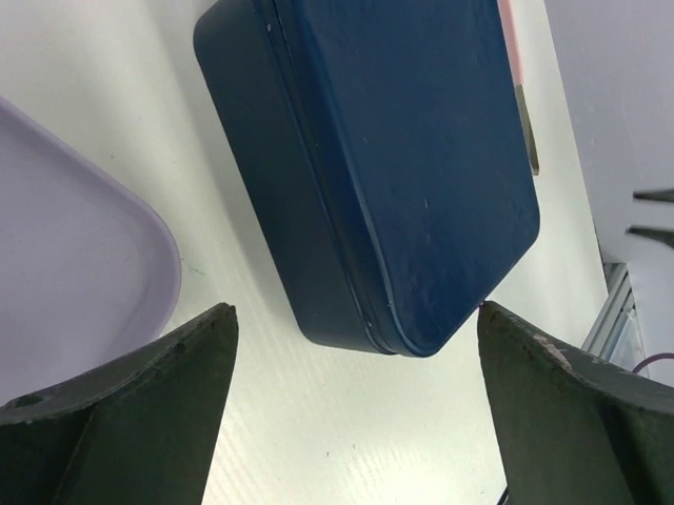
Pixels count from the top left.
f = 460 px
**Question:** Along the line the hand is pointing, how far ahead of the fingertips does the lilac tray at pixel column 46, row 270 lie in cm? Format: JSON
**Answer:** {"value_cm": 2.0}

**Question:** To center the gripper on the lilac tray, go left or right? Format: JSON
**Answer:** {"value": "left"}

